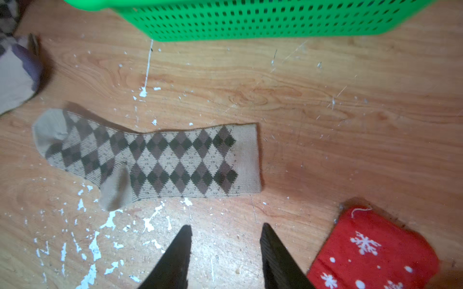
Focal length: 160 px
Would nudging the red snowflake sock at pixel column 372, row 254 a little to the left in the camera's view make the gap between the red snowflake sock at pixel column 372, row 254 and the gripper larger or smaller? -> smaller
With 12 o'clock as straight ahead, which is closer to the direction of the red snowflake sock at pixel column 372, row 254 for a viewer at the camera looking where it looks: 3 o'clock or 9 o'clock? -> 3 o'clock
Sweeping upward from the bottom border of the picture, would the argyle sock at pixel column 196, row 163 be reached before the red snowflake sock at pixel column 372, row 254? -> no
